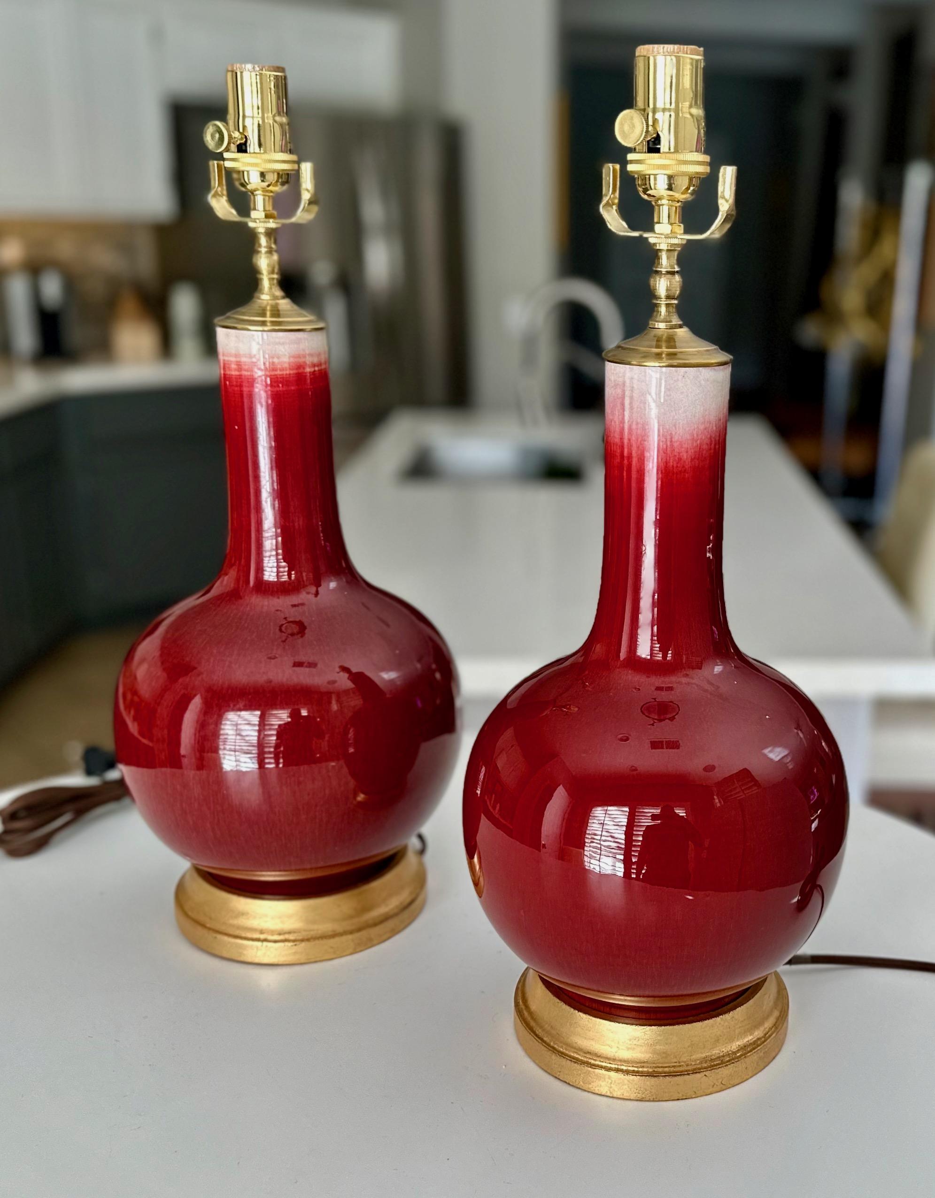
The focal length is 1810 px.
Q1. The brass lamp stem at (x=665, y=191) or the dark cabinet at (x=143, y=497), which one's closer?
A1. The brass lamp stem

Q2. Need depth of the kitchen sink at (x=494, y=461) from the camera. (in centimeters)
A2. Approximately 400.3 cm

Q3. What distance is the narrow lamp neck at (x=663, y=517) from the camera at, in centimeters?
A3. Approximately 91.1 cm

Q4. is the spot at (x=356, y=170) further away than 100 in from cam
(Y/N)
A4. Y

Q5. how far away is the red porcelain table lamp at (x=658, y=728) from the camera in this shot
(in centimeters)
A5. Approximately 89.8 cm

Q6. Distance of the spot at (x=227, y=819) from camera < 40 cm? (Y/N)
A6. N

